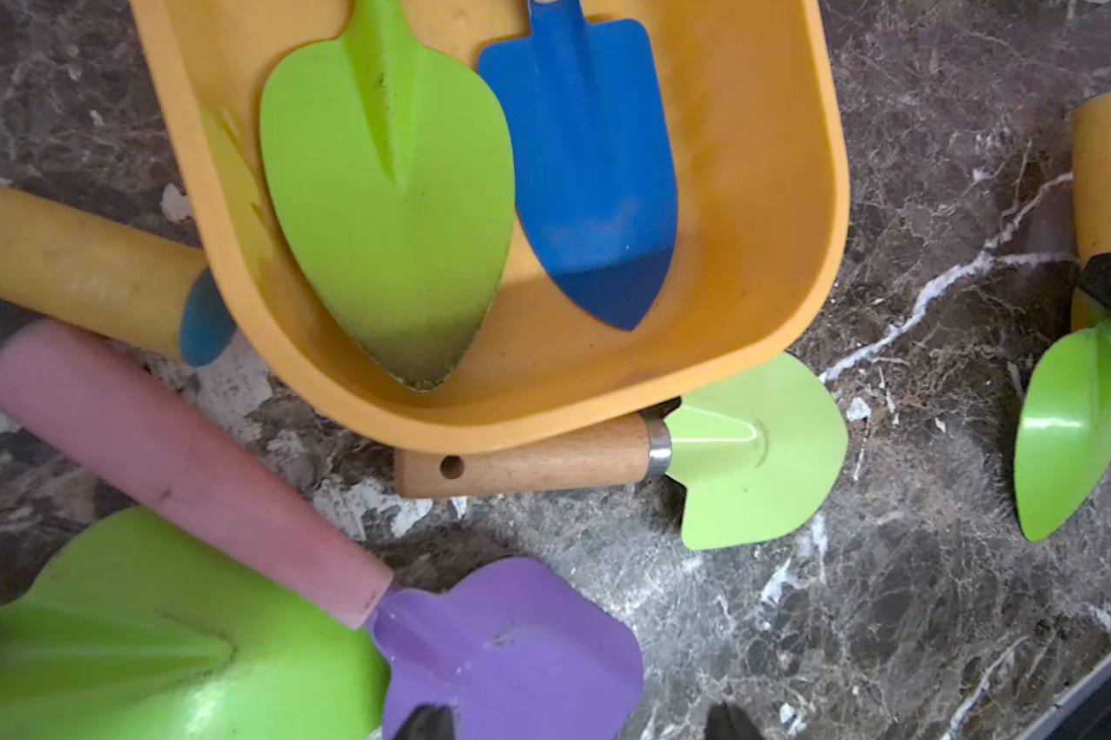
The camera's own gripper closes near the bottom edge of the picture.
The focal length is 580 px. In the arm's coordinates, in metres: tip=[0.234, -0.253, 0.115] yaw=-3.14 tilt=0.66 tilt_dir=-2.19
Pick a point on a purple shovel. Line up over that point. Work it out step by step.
Purple shovel: pixel (502, 649)
Where the gripper would land: (465, 611)
Error right in the picture ≈ 0.011 m
Error up in the picture ≈ -0.011 m
Picture right, in the arm's axes = (cos(yaw), sin(yaw)) = (cos(-3.14), sin(-3.14)) = (-1.000, -0.002)
Picture up, in the arm's axes = (-sin(yaw), cos(yaw)) = (0.002, -1.000)
Move = error right × picture right + error up × picture up = 0.011 × (-1.000, -0.002) + (-0.011) × (0.002, -1.000) = (-0.011, 0.011) m
Goal = tip + move = (0.234, -0.253) + (-0.011, 0.011) = (0.223, -0.242) m
Distance to move = √((-0.011)² + 0.011²) = 0.016 m
Lined up already (within 0.02 m)? 0.016 < 0.02, so yes
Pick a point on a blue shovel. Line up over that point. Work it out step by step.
Blue shovel: pixel (576, 83)
Where the gripper would land: (465, 611)
Error right in the picture ≈ 0.037 m
Error up in the picture ≈ 0.157 m
Picture right, in the arm's axes = (cos(yaw), sin(yaw)) = (cos(-3.14), sin(-3.14)) = (-1.000, -0.002)
Picture up, in the arm's axes = (-sin(yaw), cos(yaw)) = (0.002, -1.000)
Move = error right × picture right + error up × picture up = 0.037 × (-1.000, -0.002) + 0.157 × (0.002, -1.000) = (-0.037, -0.157) m
Goal = tip + move = (0.234, -0.253) + (-0.037, -0.157) = (0.197, -0.410) m
Distance to move = √((-0.037)² + (-0.157)²) = 0.161 m
Lined up already (within 0.02 m)? 0.161 ≥ 0.02, so no
